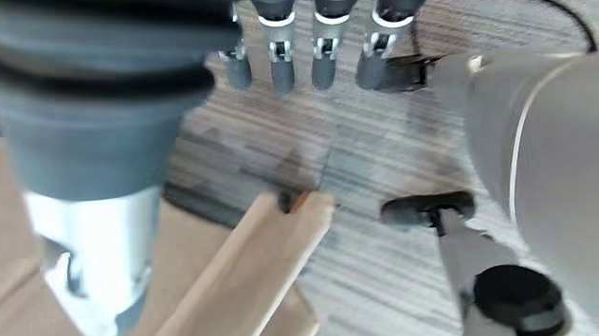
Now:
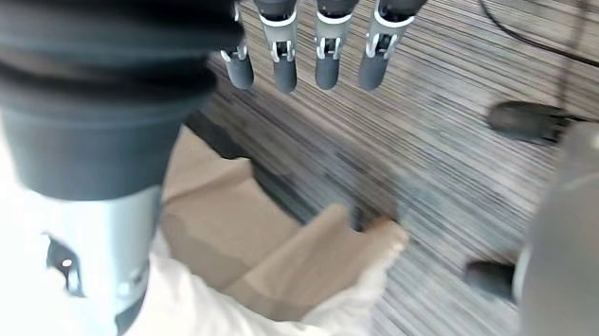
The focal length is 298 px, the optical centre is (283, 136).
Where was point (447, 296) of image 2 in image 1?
[374, 241]
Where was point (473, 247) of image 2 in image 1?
[382, 191]
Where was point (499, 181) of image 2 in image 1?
[385, 129]
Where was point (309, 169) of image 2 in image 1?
[222, 170]
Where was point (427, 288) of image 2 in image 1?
[357, 240]
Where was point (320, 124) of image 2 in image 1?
[220, 121]
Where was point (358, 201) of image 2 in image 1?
[278, 184]
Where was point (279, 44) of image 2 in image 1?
on the gripper
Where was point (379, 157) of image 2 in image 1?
[285, 138]
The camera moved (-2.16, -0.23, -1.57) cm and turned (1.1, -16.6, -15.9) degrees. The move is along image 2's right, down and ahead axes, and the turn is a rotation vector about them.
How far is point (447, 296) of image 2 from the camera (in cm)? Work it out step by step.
Match in image 1: (374, 241)
Lens distortion: small
Corrected for the turn = (374, 241) rotated by (-1.1, 16.6, 15.9) degrees = (440, 298)
Shift in x = 440 - 447 = -7 px, too small to triangulate
Depth by eye ~ 65.1 cm
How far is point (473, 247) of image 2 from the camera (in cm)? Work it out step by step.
Match in image 1: (382, 191)
Lens distortion: small
Corrected for the turn = (382, 191) rotated by (-1.1, 16.6, 15.9) degrees = (467, 248)
Shift in x = 467 - 473 = -6 px, too small to triangulate
Depth by eye ~ 60.9 cm
